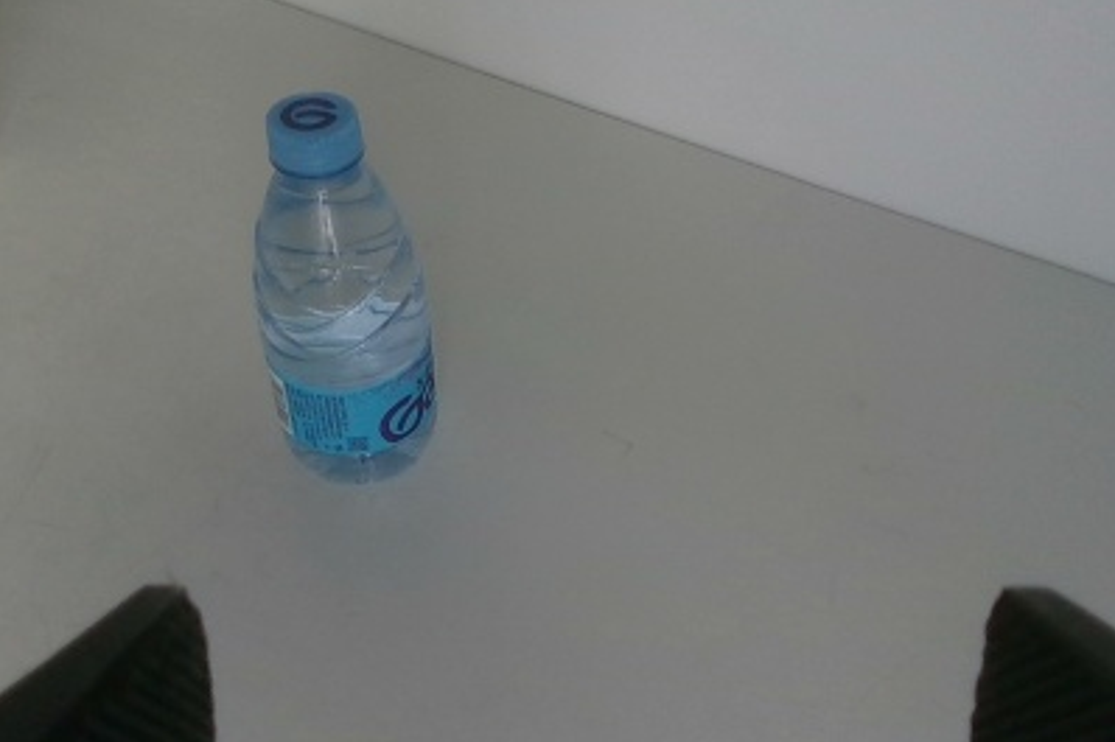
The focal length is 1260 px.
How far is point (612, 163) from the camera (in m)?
0.69
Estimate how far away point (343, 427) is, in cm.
49.5
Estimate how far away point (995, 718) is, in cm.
11.3
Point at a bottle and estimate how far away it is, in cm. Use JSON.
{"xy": [337, 264], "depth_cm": 44.9}
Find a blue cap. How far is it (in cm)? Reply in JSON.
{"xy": [312, 121], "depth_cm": 43.2}
